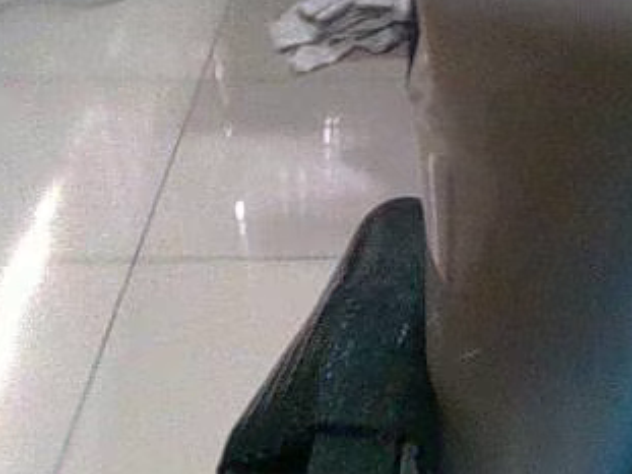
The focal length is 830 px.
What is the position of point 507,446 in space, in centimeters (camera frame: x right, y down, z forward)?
(1.5, 1.7, 6.4)

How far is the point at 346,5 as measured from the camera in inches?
59.04

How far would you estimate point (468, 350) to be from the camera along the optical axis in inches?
2.39

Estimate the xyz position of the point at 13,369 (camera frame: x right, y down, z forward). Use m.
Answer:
(-0.340, 0.149, 1.016)

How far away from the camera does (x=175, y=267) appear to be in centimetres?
112.3

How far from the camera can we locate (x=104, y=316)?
106.7 centimetres

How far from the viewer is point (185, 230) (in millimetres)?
1180

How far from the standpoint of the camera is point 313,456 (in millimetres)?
61

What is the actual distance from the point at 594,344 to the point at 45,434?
962 millimetres

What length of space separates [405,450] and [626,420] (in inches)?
0.68

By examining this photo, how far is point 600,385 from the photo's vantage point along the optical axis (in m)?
0.059

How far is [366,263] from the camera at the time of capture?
0.074 m

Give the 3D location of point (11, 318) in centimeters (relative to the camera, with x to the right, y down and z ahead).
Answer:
(-36.4, 9.7, 107.8)

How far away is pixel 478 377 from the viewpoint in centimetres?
6.2
